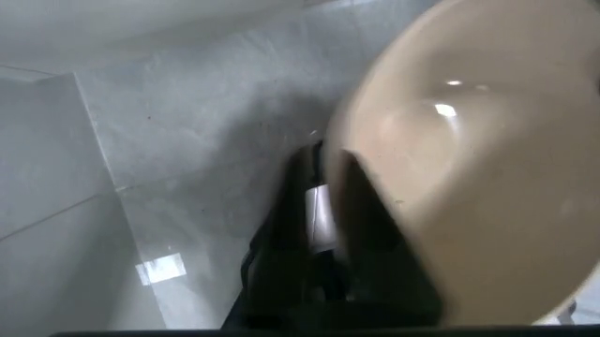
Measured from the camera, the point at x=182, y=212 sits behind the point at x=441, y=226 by 19 inches.
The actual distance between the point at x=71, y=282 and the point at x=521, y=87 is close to 24 inches.
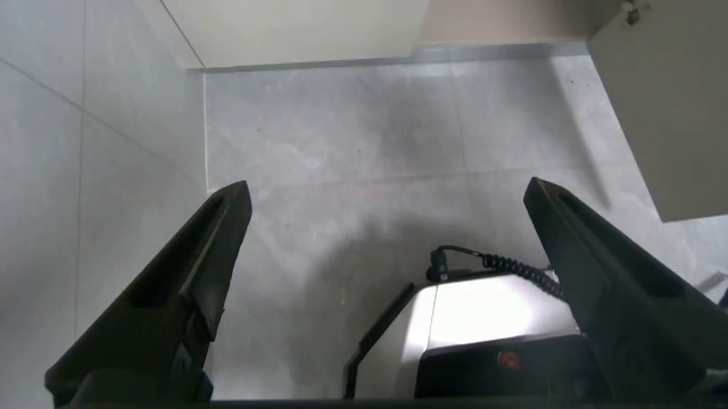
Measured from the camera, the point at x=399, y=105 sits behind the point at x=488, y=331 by 12 inches.
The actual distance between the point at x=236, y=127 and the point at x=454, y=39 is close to 19 inches.
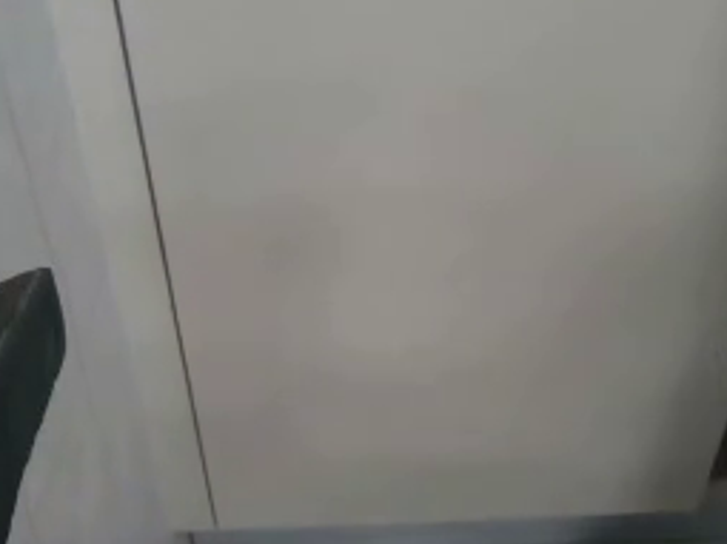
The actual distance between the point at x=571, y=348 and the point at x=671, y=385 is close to 4 inches.
